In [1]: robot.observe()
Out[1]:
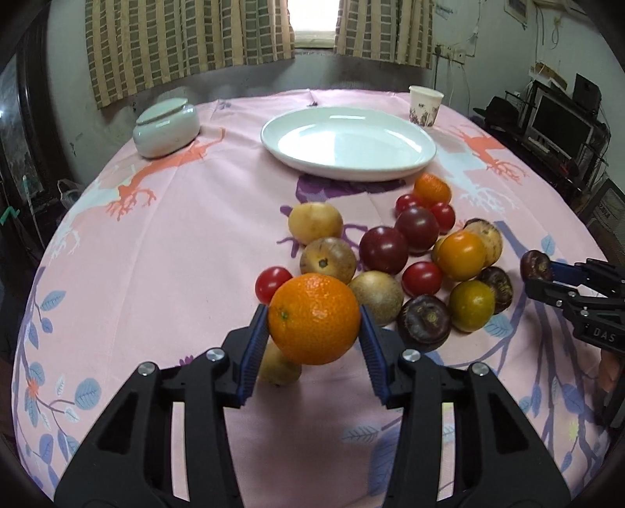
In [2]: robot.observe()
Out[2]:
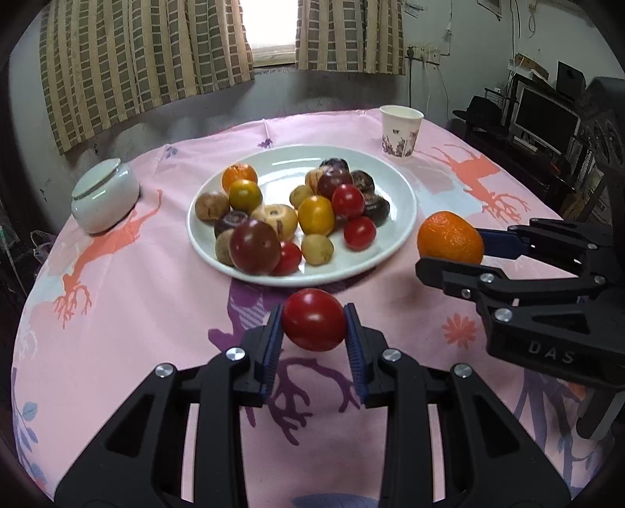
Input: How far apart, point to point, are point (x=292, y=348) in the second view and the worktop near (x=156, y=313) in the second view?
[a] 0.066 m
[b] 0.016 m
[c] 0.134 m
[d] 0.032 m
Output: c
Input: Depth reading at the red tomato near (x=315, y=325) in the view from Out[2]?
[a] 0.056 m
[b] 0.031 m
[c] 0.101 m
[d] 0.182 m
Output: c
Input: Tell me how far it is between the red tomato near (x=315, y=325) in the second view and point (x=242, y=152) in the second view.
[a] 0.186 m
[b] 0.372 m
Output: b
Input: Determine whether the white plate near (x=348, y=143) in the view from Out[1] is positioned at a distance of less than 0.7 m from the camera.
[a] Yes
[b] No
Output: a
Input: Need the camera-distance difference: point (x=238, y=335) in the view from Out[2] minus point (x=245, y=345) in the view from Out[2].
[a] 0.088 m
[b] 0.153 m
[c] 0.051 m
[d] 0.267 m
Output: a
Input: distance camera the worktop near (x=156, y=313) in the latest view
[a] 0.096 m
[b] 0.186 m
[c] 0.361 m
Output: b
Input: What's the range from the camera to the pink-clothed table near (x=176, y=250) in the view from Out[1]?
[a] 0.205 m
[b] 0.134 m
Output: a
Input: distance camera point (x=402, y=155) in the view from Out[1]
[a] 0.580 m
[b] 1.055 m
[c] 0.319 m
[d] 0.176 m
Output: c
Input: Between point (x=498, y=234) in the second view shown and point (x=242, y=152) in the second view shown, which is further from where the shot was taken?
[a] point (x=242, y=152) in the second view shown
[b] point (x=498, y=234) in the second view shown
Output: a
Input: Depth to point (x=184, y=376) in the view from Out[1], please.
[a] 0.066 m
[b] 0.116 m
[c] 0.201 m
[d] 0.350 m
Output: a
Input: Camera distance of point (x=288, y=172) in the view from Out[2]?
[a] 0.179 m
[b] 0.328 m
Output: b
